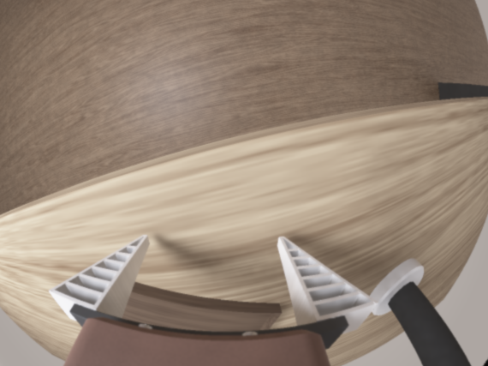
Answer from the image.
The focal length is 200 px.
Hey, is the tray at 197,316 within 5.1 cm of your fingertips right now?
no
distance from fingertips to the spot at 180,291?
6.9 cm
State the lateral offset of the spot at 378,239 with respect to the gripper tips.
right: 14.9 cm
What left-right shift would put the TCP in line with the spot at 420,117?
right: 17.0 cm
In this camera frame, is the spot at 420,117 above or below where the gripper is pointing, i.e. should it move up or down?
up
